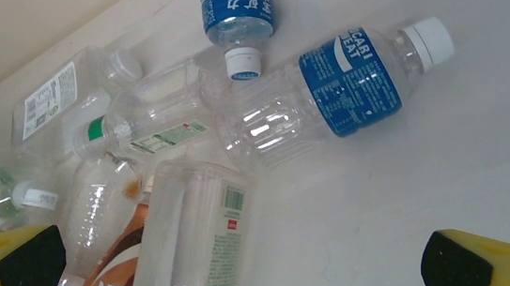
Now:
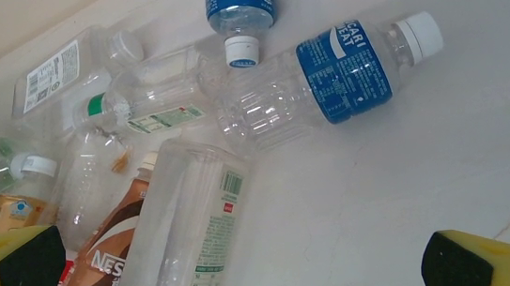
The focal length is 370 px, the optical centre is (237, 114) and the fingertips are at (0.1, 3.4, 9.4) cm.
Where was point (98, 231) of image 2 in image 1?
[102, 260]
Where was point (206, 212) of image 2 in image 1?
[209, 232]
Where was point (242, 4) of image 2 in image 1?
[240, 14]
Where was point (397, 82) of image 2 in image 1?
[406, 90]
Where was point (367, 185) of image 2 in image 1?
[382, 198]
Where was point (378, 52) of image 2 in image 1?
[385, 61]
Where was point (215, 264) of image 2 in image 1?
out of view
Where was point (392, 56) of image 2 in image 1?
[400, 64]
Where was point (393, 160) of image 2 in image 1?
[407, 172]
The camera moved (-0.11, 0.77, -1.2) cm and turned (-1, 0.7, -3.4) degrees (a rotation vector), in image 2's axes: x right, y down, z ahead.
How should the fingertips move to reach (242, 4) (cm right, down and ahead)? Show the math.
In image 1: (240, 14)
Lens distortion: small
Corrected for the turn = (240, 14) rotated by (1, -0.7, 3.4) degrees = (242, 7)
Shift in y = 7 − 4 = 3 px, too small to triangulate
Estimated depth ≈ 31.8 cm
Right of the camera = (x − centre x) × depth ÷ focal length = (242 − 237) × 31.8 ÷ 370 = 0.4 cm
Down from the camera = (y − centre y) × depth ÷ focal length = (4 − 114) × 31.8 ÷ 370 = -9.5 cm
From the fingertips = (right, down, depth) − fingertips = (0.4, -9.5, 31.8) − (0.1, 3.4, 9.4) = (0.3, -12.9, 22.4) cm
Is that point where the fingertips would close? no
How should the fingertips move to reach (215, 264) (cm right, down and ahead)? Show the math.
In image 1: out of view, so can't triangulate
Estimated depth ≈ 25.2 cm
Right of the camera = (x − centre x) × depth ÷ focal length = (215 − 237) × 25.2 ÷ 370 = -1.5 cm
Down from the camera = (y − centre y) × depth ÷ focal length = (264 − 114) × 25.2 ÷ 370 = 10.2 cm
From the fingertips = (right, down, depth) − fingertips = (-1.5, 10.2, 25.2) − (0.1, 3.4, 9.4) = (-1.6, 6.8, 15.8) cm
Is that point where the fingertips would close? no
